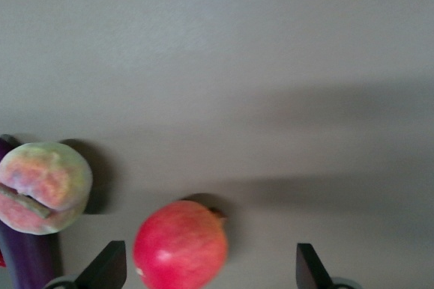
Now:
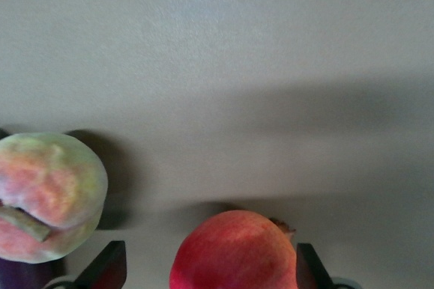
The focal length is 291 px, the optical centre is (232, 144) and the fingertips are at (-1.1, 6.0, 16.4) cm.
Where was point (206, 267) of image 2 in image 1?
[155, 238]
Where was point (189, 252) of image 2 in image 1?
[145, 228]
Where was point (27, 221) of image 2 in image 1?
[34, 204]
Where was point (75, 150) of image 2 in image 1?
[68, 155]
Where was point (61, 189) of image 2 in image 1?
[57, 183]
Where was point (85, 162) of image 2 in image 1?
[76, 164]
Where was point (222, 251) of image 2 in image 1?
[166, 227]
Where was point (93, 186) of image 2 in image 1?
[80, 181]
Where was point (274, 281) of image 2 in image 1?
[201, 247]
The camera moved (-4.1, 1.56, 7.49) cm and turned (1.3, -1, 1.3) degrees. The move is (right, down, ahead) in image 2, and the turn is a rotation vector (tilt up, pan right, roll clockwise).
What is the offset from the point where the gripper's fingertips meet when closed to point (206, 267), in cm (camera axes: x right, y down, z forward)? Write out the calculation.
In image 1: (155, 238)
Lens distortion: small
Corrected for the turn = (155, 238) rotated by (-1.3, 1, -1.3) degrees = (162, 247)
Parallax in x = 162 - 206 = -44 px
Pixels from centre = 162 - 232 = -70 px
Depth = (focal length * move right - pixels from centre * move ahead) / parallax = (291 * (-4.1) - (-70) * 7.49) / (-44) = (-1193.1 - (-524.3)) / (-44) = -668.8 / (-44) = 15.2 cm
Right of the camera = (x - centre x) * depth / focal length = (206 - 232) * 15.2 / 291 = -1.4 cm
Down from the camera = (y - centre y) * depth / focal length = (267 - 144) * 15.2 / 291 = 6.4 cm
Offset = (right, down, depth) - fingertips = (-1.4, 6.4, 15.2) - (-1.1, 6.0, 16.4) = (-0.3, 0.4, -1.2) cm
Between the fingers? yes
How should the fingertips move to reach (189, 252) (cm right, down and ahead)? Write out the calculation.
In image 1: (145, 228)
Lens distortion: small
Corrected for the turn = (145, 228) rotated by (-1.3, 1, -1.3) degrees = (152, 237)
Parallax in x = 152 - 189 = -37 px
Pixels from centre = 152 - 232 = -80 px
Depth = (focal length * move right - pixels from centre * move ahead) / parallax = (291 * (-4.1) - (-80) * 7.49) / (-37) = (-1193.1 - (-599.2)) / (-37) = -593.9 / (-37) = 16.1 cm
Right of the camera = (x - centre x) * depth / focal length = (189 - 232) * 16.1 / 291 = -2.4 cm
Down from the camera = (y - centre y) * depth / focal length = (252 - 144) * 16.1 / 291 = 6.0 cm
Offset = (right, down, depth) - fingertips = (-2.4, 6.0, 16.1) - (-1.1, 6.0, 16.4) = (-1.3, 0.0, -0.3) cm
Between the fingers? yes
